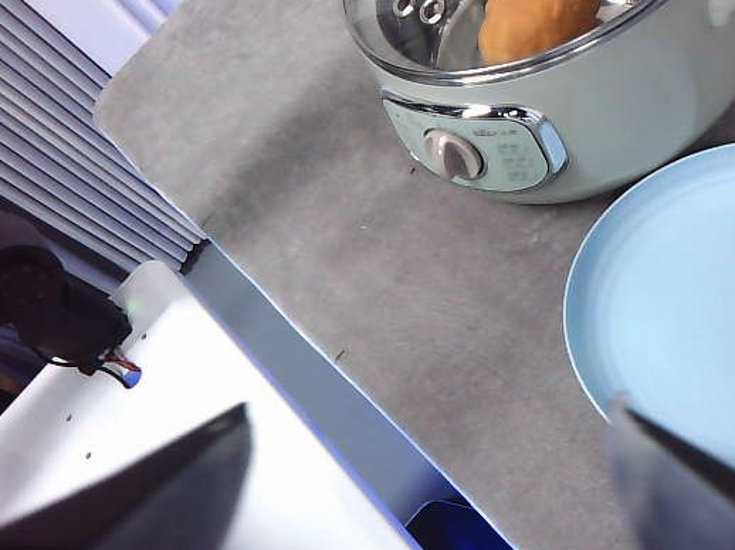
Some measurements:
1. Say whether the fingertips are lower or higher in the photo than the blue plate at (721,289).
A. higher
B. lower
B
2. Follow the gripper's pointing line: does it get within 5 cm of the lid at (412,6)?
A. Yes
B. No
B
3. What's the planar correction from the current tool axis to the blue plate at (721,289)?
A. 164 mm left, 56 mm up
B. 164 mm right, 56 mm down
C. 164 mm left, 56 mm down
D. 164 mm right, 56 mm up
B
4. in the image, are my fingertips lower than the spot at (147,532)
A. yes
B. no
B
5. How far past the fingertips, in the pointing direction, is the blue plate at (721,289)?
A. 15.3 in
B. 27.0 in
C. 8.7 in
C
